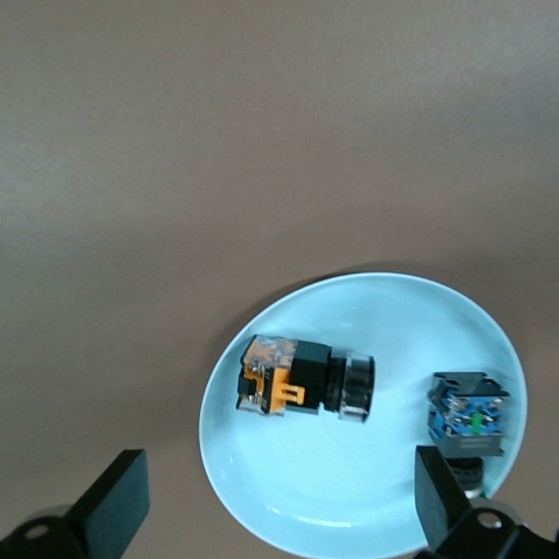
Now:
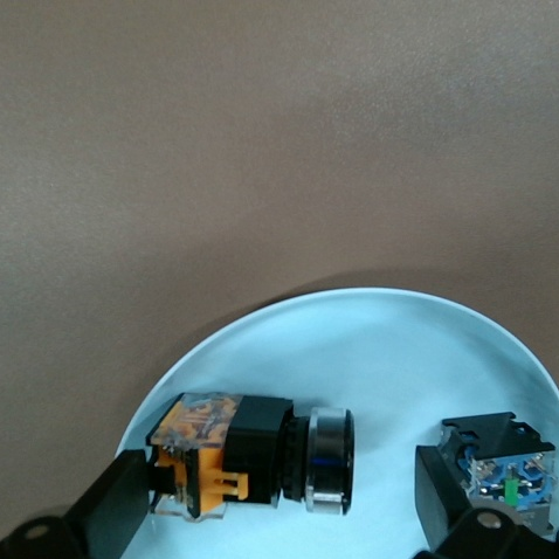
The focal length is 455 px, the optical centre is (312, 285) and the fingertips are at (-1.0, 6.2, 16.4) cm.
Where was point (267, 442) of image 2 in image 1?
[318, 369]
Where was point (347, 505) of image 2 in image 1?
[366, 417]
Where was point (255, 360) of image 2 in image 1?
[308, 317]
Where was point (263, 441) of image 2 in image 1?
[316, 369]
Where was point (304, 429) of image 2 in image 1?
[342, 365]
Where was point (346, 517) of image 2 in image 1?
[364, 425]
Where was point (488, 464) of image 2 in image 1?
[463, 401]
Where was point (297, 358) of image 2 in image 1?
[338, 318]
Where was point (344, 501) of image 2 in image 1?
[365, 413]
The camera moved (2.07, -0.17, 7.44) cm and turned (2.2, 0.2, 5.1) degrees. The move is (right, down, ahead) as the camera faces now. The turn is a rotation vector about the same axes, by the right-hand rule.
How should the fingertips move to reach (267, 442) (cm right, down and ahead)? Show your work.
In image 1: (318, 369)
Lens distortion: small
Corrected for the turn = (318, 369) rotated by (-2.2, -0.2, -5.1) degrees = (325, 386)
Shift in x = 325 - 267 = 58 px
Pixels from centre = 325 - 312 = 13 px
Depth = (focal length * move right - pixels from centre * move ahead) / shift = (455 * 2.07 - 13 * 7.44) / 58 = (941.85 - 96.72) / 58 = 845.13 / 58 = 14.6 cm
Right of the camera = (x - centre x) * depth / focal length = (267 - 312) * 14.6 / 455 = -1.4 cm
Down from the camera = (y - centre y) * depth / focal length = (442 - 285) * 14.6 / 455 = 5.0 cm
Offset = (right, down, depth) - fingertips = (-1.4, 5.0, 14.6) - (-1.0, 6.2, 16.4) = (-0.4, -1.2, -1.8) cm
Between the fingers? maybe
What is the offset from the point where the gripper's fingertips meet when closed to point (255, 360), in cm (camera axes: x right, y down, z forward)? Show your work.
In image 1: (308, 317)
Lens distortion: small
Corrected for the turn = (308, 317) rotated by (-2.2, -0.2, -5.1) degrees = (310, 335)
Shift in x = 310 - 255 = 55 px
Pixels from centre = 310 - 312 = -2 px
Depth = (focal length * move right - pixels from centre * move ahead) / shift = (455 * 2.07 - (-2) * 7.44) / 55 = (941.85 - (-14.88)) / 55 = 956.73 / 55 = 17.4 cm
Right of the camera = (x - centre x) * depth / focal length = (255 - 312) * 17.4 / 455 = -2.2 cm
Down from the camera = (y - centre y) * depth / focal length = (360 - 285) * 17.4 / 455 = 2.9 cm
Offset = (right, down, depth) - fingertips = (-2.2, 2.9, 17.4) - (-1.0, 6.2, 16.4) = (-1.2, -3.3, 1.0) cm
Between the fingers? no
